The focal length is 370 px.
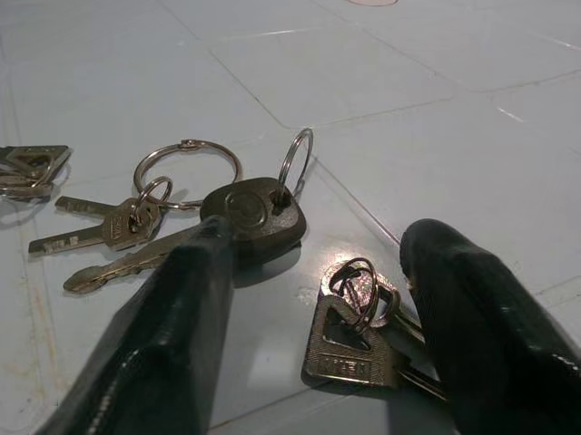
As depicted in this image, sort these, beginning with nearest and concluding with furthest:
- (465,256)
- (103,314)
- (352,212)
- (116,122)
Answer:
(465,256)
(103,314)
(352,212)
(116,122)

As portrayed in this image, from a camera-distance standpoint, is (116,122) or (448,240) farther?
(116,122)

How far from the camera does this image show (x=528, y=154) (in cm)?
16.7

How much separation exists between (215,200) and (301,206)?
0.032 metres

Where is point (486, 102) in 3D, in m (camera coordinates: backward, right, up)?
(-0.197, 0.105, 0.059)

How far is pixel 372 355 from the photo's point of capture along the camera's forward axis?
0.099 m

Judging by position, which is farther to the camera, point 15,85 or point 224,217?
point 15,85

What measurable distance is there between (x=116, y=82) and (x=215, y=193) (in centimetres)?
11.5

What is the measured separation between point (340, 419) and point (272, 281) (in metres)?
0.042

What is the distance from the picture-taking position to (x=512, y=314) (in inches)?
2.42

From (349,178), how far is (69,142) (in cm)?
12.0

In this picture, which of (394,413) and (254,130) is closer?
(394,413)

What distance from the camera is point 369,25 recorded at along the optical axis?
0.870 feet

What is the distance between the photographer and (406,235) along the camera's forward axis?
104 millimetres

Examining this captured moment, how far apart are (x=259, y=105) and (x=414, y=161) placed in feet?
0.265

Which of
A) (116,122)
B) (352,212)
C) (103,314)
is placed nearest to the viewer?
(103,314)

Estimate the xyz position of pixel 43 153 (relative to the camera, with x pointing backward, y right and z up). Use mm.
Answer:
(-149, -100, 24)

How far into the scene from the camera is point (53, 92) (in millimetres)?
186

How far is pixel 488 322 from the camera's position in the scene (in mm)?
63

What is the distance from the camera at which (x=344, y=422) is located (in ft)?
0.295

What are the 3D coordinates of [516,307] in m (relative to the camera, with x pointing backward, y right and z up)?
(-0.062, 0.038, -0.016)

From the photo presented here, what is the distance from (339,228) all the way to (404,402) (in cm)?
5.8

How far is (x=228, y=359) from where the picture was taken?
0.324ft
